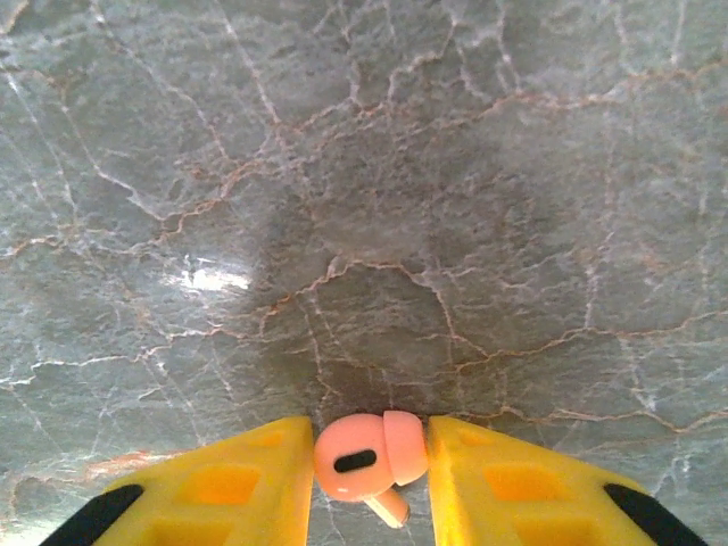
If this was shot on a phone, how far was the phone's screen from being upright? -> approximately 62 degrees
